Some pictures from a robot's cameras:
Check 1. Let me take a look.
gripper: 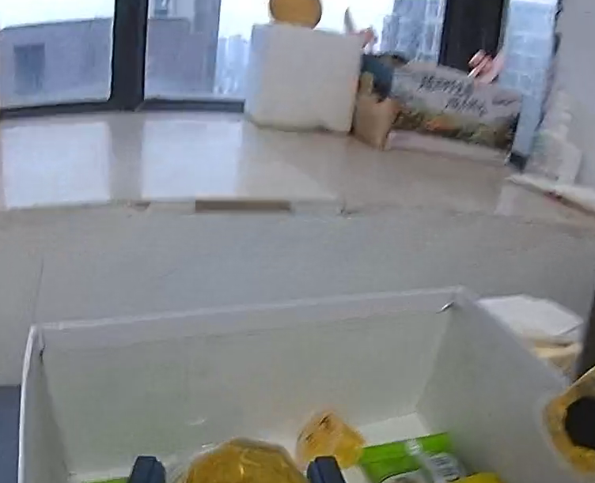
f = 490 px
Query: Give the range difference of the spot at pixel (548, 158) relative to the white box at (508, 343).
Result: 481 mm
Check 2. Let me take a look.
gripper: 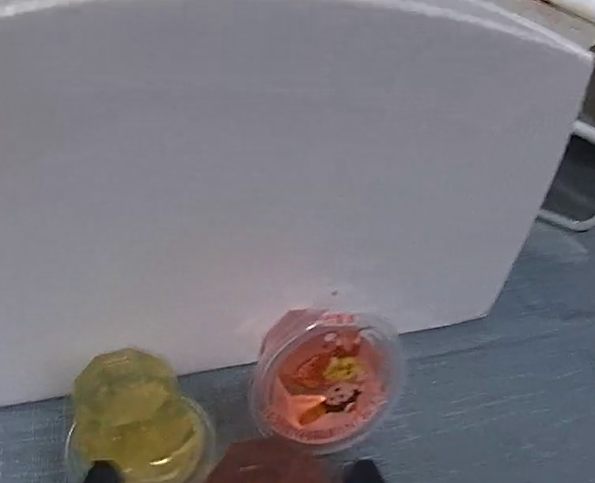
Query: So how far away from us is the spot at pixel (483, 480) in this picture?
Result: 137 mm
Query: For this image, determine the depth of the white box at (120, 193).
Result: 104 mm
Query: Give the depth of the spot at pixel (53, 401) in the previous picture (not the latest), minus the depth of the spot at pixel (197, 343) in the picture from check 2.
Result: 98 mm
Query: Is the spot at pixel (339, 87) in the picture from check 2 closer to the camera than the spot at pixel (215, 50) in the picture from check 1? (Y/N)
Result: Y
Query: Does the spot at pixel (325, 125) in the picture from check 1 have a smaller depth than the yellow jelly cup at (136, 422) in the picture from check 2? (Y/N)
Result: N
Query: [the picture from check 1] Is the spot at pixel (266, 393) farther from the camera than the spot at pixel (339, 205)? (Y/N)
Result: N
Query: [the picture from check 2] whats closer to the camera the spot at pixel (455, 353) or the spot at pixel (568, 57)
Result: the spot at pixel (568, 57)
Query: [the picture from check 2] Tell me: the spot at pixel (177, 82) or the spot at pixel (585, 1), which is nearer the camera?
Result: the spot at pixel (177, 82)
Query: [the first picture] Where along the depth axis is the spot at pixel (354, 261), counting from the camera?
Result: 485 mm
